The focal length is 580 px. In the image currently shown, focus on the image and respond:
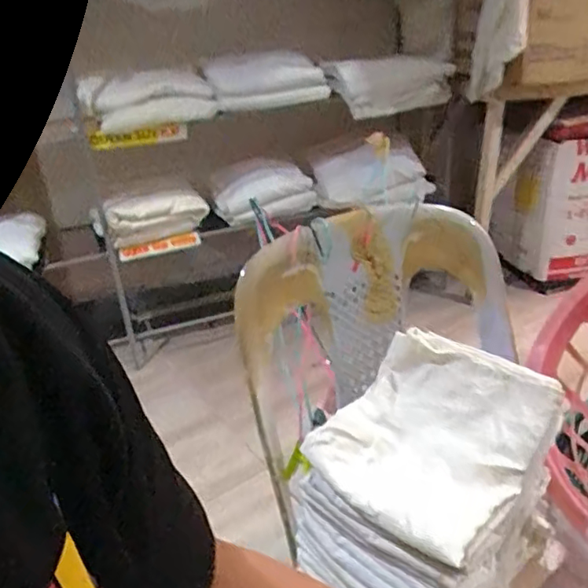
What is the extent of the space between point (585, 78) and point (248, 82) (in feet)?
3.51

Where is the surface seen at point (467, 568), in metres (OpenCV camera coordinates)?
(0.156, 0.248, 0.519)

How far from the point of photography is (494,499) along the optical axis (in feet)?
1.84

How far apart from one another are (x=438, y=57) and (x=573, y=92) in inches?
18.36

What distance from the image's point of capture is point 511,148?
184.0 cm

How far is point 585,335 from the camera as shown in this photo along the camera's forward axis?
2.664ft

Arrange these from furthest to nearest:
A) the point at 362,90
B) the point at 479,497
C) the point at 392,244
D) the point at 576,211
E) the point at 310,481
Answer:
the point at 576,211, the point at 362,90, the point at 392,244, the point at 310,481, the point at 479,497

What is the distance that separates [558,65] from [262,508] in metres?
1.73

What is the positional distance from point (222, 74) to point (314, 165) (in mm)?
401

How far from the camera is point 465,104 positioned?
1.79 meters

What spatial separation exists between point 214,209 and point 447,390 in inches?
51.47

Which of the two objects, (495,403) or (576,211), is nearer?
(495,403)

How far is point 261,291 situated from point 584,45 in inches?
57.66

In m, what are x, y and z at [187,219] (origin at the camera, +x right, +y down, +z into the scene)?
(-0.333, -0.232, 1.796)

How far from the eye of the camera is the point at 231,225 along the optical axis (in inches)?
70.83

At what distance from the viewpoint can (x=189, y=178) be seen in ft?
6.06

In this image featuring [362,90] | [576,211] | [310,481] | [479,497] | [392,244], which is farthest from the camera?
[576,211]

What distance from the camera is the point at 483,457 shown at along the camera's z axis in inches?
23.88

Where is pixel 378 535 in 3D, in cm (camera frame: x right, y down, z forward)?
(8.5, 24.3, 57.9)

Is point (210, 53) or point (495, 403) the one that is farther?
point (210, 53)

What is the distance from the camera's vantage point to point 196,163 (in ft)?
6.03

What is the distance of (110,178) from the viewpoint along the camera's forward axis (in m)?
1.68

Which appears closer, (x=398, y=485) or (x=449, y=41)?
(x=398, y=485)
